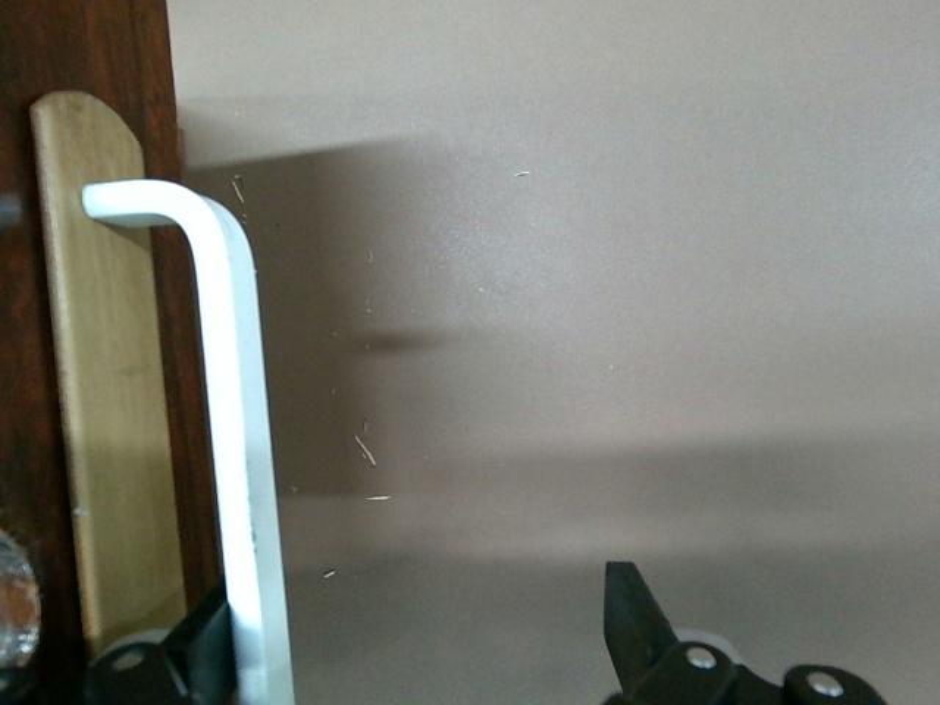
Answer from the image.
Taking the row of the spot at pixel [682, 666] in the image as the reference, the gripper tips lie above it.
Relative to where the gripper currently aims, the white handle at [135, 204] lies 0.065 m left and 0.100 m up.
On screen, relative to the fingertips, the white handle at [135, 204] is higher.
